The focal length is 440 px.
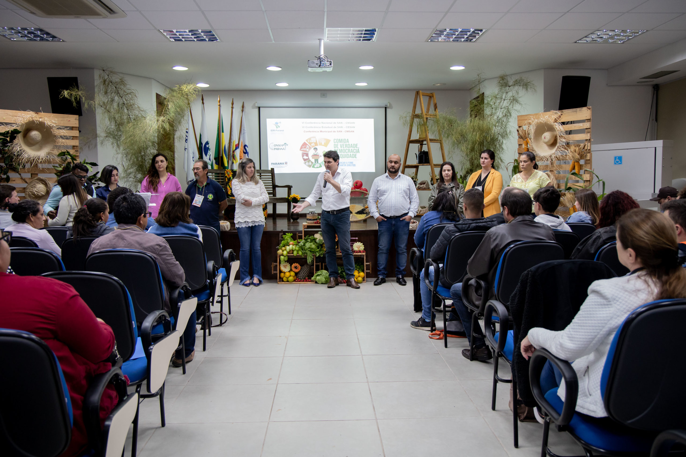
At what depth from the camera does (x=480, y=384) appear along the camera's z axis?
105 inches

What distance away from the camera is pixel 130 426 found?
231 cm

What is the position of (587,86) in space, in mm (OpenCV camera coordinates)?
(3922, -2287, 7055)

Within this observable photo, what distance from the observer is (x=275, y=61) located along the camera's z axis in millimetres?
6805

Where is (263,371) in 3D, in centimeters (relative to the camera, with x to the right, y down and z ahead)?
(-51, 93, 285)

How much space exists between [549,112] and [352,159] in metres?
4.19

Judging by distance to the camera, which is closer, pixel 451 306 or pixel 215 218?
pixel 451 306

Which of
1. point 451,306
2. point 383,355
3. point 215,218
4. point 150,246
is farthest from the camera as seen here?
point 215,218

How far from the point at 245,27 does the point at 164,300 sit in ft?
12.8

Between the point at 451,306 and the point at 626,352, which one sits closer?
the point at 626,352

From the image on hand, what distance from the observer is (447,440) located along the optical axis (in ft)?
6.75

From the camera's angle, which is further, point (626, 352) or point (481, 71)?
point (481, 71)

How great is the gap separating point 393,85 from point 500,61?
2.55 m

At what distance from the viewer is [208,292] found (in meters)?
3.19

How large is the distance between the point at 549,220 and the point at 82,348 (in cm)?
263

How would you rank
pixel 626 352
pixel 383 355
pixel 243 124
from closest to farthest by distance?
pixel 626 352, pixel 383 355, pixel 243 124

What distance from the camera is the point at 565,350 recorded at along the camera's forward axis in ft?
4.41

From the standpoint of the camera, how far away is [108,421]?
1.29 meters

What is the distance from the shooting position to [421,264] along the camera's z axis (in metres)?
3.76

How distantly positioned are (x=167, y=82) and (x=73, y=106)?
1.96 meters

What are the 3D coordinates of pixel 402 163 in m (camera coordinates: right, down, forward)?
(1.24, -1.34, 9.09)

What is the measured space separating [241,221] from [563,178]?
458 cm

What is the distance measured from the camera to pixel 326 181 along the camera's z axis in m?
4.82
